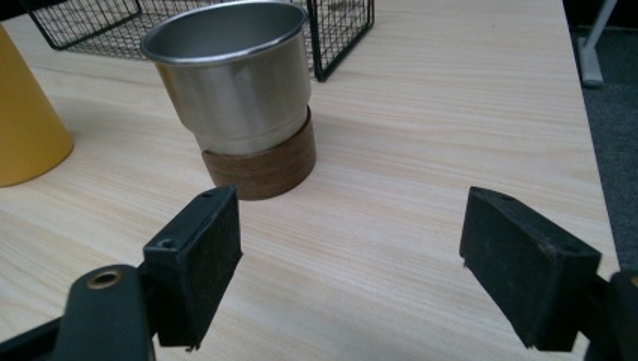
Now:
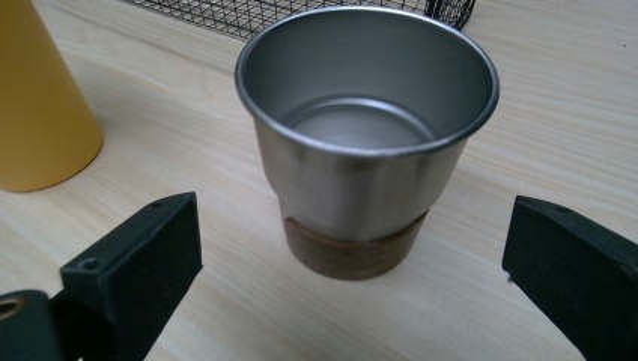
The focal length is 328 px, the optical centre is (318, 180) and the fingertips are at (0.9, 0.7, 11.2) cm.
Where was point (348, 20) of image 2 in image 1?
[223, 12]
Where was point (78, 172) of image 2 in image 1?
[53, 167]
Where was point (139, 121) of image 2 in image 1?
[103, 129]
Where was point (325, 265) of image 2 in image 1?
[237, 186]
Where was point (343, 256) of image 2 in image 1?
[243, 169]
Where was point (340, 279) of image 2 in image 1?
[254, 199]
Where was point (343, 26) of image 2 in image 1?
[220, 15]
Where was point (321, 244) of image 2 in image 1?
[224, 162]
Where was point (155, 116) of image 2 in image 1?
[116, 124]
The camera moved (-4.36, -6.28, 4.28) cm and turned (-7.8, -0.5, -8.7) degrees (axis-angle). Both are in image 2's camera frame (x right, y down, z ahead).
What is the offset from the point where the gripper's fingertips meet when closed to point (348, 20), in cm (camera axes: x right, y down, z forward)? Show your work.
In image 1: (223, 12)
Lens distortion: small
With the camera's turn undone = (223, 12) rotated by (7.8, 0.5, 8.7) degrees = (250, -62)
Shift in x = 250 − 348 = -98 px
Pixels from centre = 250 − 318 = -68 px
Depth = (focal length × move right − pixels from centre × move ahead) ÷ shift = (328 × (-4.36) − (-68) × 4.28) ÷ (-98) = (-1430.08 − (-291.04)) ÷ (-98) = -1139.04 ÷ (-98) = 11.6 cm
Right of the camera = (x − centre x) × depth ÷ focal length = (348 − 318) × 11.6 ÷ 328 = 1.1 cm
Down from the camera = (y − centre y) × depth ÷ focal length = (20 − 180) × 11.6 ÷ 328 = -5.7 cm
From the fingertips = (right, down, depth) − fingertips = (1.1, -5.7, 11.6) − (0.9, 0.7, 11.2) = (0.2, -6.4, 0.4) cm
Between the fingers? no
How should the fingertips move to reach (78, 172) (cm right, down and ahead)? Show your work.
In image 1: (53, 167)
Lens distortion: small
With the camera's turn undone = (53, 167) rotated by (7.8, 0.5, 8.7) degrees = (60, 81)
Shift in y = 81 − 172 = -91 px
Pixels from centre = 81 − 180 = -99 px
Depth = (focal length × move down − pixels from centre × move ahead) ÷ shift = (328 × (-6.28) − (-99) × 4.28) ÷ (-91) = (-2059.84 − (-423.72)) ÷ (-91) = -1636.12 ÷ (-91) = 18.0 cm
Right of the camera = (x − centre x) × depth ÷ focal length = (78 − 318) × 18.0 ÷ 328 = -13.2 cm
Down from the camera = (y − centre y) × depth ÷ focal length = (172 − 180) × 18.0 ÷ 328 = -0.4 cm
From the fingertips = (right, down, depth) − fingertips = (-13.2, -0.4, 18.0) − (0.9, 0.7, 11.2) = (-14.1, -1.1, 6.8) cm
Between the fingers? no
